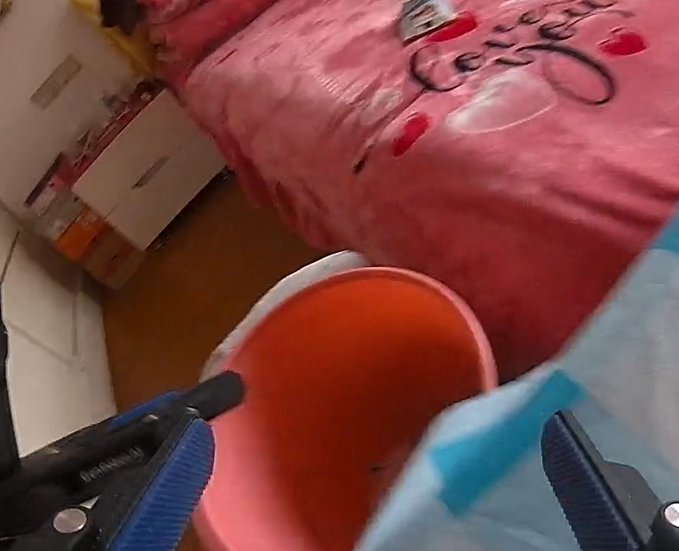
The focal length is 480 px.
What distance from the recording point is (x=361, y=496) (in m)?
0.44

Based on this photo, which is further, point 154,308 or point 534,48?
point 154,308

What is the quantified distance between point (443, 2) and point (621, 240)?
21.56 inches

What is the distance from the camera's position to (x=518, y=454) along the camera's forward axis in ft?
0.43

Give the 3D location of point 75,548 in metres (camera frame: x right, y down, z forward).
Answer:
(-0.046, 0.045, 0.063)

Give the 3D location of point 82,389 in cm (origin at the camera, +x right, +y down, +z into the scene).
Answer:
(-83.5, 35.6, 136.0)

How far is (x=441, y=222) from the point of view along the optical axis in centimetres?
40.7

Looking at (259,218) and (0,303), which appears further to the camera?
(259,218)

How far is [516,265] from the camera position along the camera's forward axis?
13.05 inches

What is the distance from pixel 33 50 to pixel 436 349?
209.2cm

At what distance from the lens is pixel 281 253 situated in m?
1.37

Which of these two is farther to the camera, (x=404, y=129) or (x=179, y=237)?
(x=179, y=237)

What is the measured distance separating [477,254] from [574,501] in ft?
0.97

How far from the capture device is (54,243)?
5.527ft

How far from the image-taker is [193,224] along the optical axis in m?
1.81

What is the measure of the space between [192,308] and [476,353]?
1343 millimetres

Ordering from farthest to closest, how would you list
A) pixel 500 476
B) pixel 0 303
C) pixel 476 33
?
pixel 476 33, pixel 0 303, pixel 500 476

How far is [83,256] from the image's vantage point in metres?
1.75

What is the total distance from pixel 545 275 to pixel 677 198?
10.8 cm

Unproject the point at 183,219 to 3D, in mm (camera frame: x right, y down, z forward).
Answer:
(-645, -234, 1900)

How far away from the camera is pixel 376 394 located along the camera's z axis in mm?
430

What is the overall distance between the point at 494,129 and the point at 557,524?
1.092 ft

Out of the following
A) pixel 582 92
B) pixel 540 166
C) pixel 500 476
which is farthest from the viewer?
pixel 582 92
